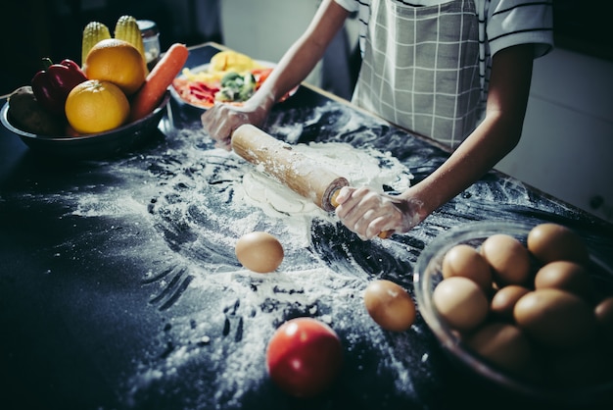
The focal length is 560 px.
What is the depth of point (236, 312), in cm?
52.5
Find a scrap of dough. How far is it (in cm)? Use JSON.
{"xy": [333, 162], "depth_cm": 72.2}
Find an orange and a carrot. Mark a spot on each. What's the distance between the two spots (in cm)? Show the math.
Orange: pixel (117, 65), depth: about 69.5 cm
Carrot: pixel (158, 81), depth: about 73.4 cm
Difference in the image plane: about 4.3 cm
Depth difference = 73.4 - 69.5 = 3.9 cm
Straight-line distance = sqrt(difference in the image plane^2 + depth difference^2) = sqrt(4.3^2 + 3.9^2) = 5.8 cm
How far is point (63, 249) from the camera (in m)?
0.584
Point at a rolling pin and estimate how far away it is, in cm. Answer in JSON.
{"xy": [290, 167], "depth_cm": 64.7}
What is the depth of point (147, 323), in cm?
51.4
